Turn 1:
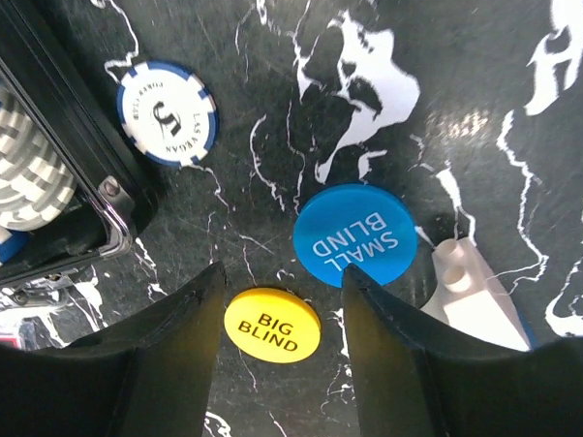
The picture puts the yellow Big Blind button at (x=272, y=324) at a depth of 192 millimetres.
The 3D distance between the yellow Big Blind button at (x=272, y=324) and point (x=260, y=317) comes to 7 millimetres.
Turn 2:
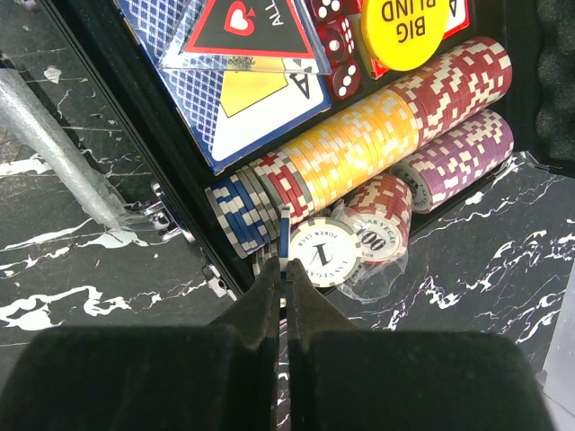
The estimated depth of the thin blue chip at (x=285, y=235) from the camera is 138 millimetres.
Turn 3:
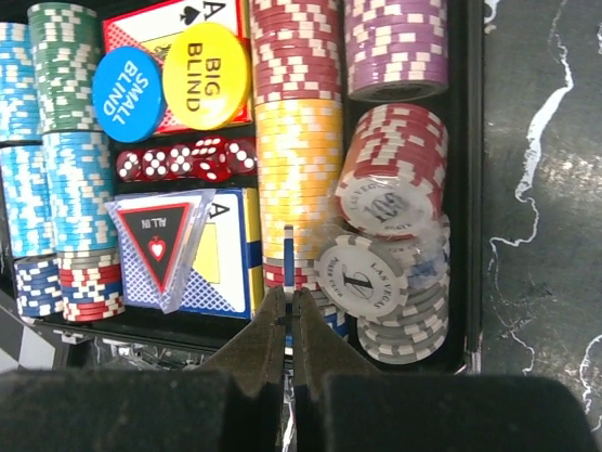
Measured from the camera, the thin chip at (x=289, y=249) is 139 millimetres away.
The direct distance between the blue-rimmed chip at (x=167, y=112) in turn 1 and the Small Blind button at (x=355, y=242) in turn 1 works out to 89 millimetres.
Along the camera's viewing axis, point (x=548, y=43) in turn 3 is 178 millimetres out.
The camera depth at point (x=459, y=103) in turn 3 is 167 millimetres.
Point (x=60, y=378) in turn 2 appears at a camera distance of 31 millimetres.
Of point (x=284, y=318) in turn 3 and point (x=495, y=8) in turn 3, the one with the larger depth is point (x=495, y=8) in turn 3.
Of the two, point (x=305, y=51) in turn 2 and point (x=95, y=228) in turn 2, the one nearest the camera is point (x=305, y=51) in turn 2.
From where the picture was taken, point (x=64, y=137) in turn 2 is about 151 millimetres away.
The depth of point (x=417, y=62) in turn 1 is 120 millimetres.
